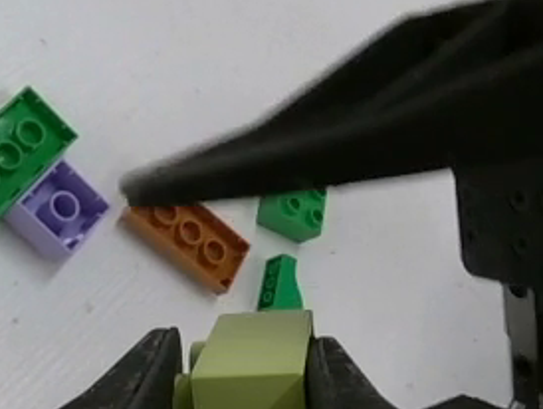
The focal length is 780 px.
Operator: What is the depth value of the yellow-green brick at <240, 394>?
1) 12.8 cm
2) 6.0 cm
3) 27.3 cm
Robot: 1
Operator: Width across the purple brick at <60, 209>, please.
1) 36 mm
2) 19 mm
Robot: 1
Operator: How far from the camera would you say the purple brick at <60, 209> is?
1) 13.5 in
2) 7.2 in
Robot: 1
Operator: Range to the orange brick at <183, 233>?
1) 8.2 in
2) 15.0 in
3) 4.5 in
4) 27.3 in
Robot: 2
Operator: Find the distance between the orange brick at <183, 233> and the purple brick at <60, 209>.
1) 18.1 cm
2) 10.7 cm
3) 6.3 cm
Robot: 3
